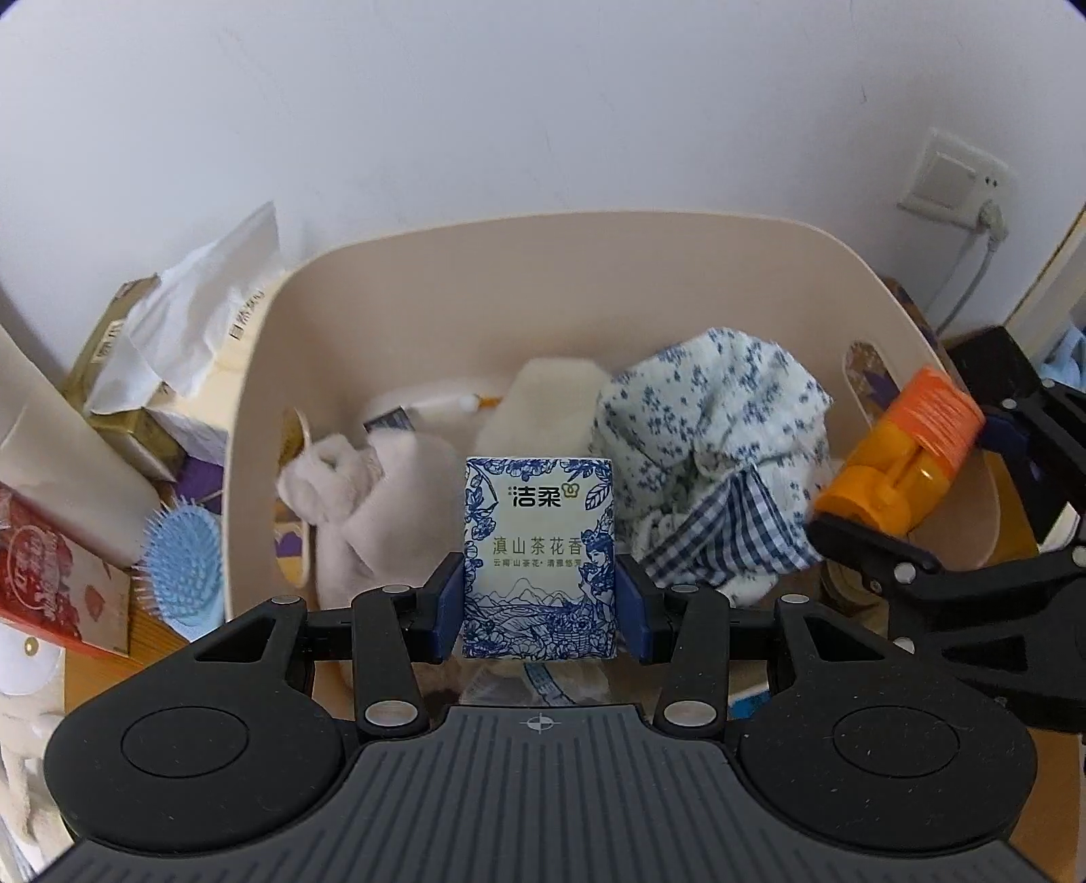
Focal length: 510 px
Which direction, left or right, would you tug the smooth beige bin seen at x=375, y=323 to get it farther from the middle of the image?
left
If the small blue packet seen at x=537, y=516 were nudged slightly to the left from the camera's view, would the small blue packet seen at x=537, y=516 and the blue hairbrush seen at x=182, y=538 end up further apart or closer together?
closer together
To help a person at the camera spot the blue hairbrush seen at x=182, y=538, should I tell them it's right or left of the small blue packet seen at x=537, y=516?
left
